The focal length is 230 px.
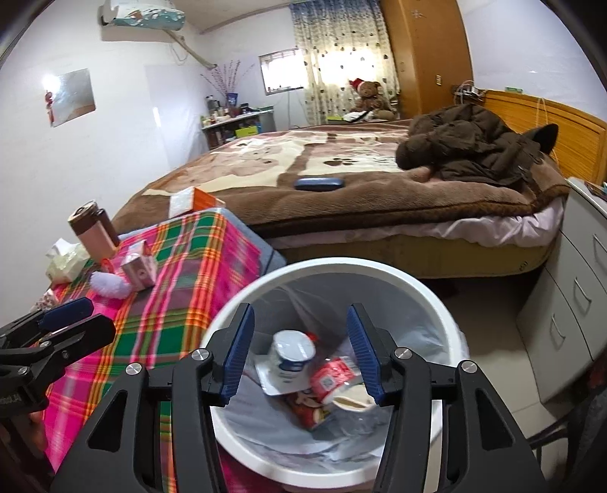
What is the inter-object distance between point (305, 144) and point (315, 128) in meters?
0.52

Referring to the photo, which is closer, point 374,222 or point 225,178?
point 374,222

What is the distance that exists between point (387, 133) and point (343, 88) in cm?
129.1

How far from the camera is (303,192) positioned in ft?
1.96

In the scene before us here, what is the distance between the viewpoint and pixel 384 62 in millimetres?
1672

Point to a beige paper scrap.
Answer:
(352, 402)

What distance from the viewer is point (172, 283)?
11.61 inches

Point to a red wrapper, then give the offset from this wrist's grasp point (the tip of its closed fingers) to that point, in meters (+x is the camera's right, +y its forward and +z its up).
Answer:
(334, 379), offset (0.038, 0.093, -0.099)

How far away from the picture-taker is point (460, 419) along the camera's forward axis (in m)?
0.04

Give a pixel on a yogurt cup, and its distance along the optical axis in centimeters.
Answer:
(292, 357), 22.8 centimeters

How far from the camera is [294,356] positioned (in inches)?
9.06

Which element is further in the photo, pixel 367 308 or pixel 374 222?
pixel 374 222

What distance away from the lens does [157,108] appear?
1504mm

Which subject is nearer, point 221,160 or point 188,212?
point 188,212

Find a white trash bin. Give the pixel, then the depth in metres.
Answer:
(379, 267), 0.250 metres

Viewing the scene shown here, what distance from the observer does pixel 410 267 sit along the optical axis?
555 mm

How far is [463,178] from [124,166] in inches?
77.28

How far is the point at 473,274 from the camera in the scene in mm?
517

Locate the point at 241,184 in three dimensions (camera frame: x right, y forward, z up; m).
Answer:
(-0.195, 0.767, 0.235)

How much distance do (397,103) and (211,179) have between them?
213.3cm

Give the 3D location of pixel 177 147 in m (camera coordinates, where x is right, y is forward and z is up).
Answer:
(-1.140, 1.845, 0.994)
